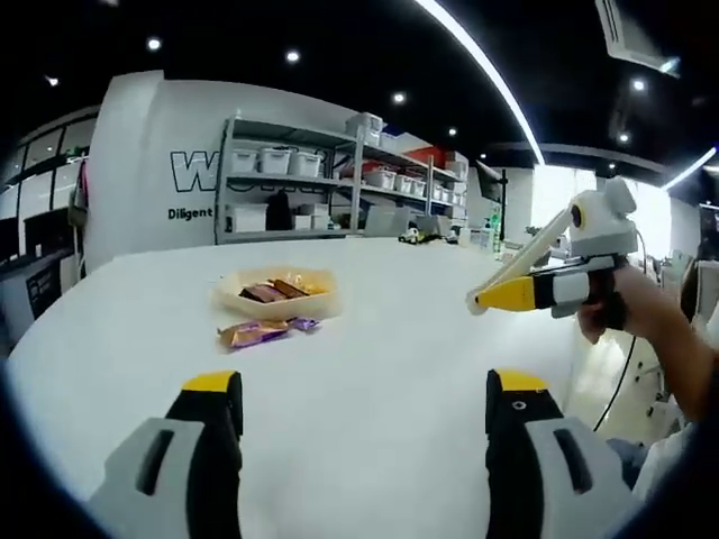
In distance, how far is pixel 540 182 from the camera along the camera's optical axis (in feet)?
12.877

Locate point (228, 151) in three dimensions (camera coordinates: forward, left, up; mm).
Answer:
(1678, 1209, 1064)

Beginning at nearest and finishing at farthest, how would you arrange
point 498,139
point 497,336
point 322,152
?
point 497,336 < point 322,152 < point 498,139

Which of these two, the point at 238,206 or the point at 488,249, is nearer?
the point at 488,249

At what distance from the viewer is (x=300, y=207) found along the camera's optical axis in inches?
110.19

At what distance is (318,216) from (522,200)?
4.522 meters

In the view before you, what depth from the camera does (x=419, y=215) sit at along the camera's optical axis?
3732 mm

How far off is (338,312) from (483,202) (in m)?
5.248

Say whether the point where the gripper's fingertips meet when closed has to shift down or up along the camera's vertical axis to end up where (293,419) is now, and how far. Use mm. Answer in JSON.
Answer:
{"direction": "down", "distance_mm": 63}

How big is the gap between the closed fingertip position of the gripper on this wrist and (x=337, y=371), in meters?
0.106

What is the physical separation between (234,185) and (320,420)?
2.802 m

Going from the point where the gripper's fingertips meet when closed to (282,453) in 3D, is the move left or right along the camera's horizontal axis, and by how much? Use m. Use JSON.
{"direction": "left", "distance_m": 0.051}

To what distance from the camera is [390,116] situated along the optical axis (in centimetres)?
348.2

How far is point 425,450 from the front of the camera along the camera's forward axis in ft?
0.409

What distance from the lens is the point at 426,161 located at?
416.3cm

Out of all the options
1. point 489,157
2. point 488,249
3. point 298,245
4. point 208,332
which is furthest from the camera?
point 489,157

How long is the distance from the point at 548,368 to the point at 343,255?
737 mm

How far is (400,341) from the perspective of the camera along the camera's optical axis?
0.280 m

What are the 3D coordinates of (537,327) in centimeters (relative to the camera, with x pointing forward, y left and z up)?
(30.8, -28.7, -9.5)

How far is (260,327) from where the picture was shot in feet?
0.828

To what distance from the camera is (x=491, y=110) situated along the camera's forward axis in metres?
2.974

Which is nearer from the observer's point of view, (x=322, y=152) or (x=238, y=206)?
(x=238, y=206)

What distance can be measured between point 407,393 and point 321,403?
0.075 m

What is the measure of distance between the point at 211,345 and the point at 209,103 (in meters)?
3.006

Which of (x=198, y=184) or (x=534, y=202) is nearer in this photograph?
(x=198, y=184)

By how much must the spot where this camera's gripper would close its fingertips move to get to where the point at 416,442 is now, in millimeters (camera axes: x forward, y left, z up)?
(8, -40, -72)

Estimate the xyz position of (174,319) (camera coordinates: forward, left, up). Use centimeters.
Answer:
(26.3, 27.9, -7.3)
